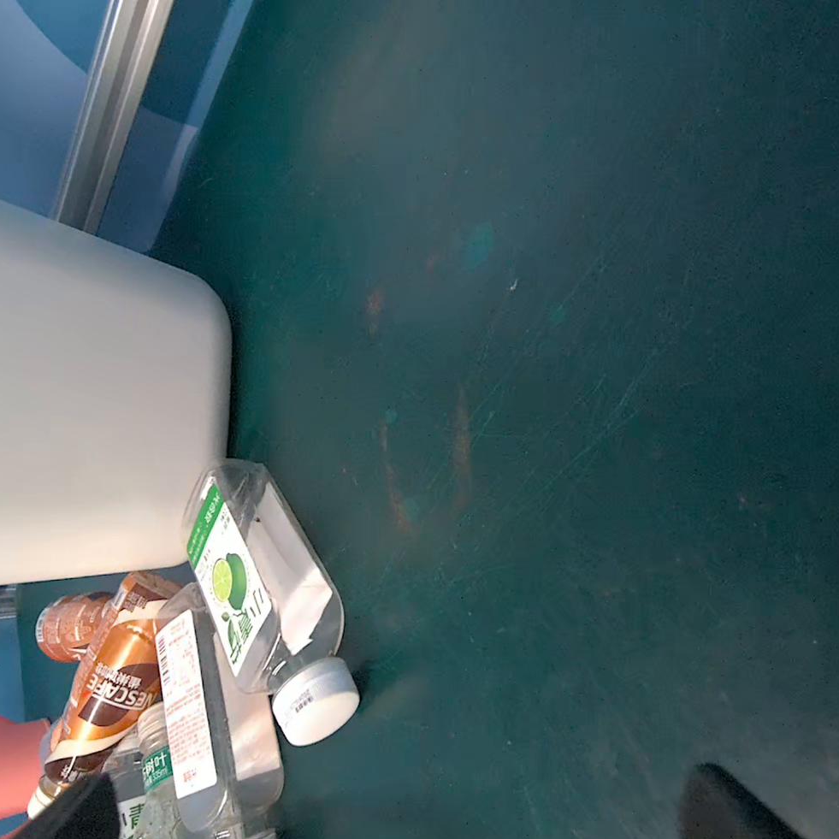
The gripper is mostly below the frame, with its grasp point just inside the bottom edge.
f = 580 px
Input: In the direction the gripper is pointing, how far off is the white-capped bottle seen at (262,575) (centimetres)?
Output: Around 18.2 cm to go.
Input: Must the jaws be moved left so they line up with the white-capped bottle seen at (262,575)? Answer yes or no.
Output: yes
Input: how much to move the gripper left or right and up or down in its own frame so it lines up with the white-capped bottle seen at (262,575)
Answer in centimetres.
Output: It's 5.9 cm left and 9.0 cm down.
